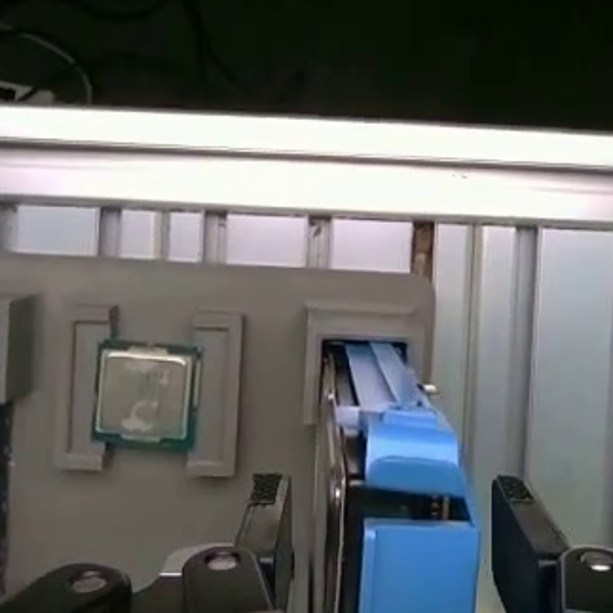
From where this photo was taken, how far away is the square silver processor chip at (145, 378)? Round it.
Its depth is about 0.26 meters.
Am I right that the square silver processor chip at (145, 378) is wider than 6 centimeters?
No
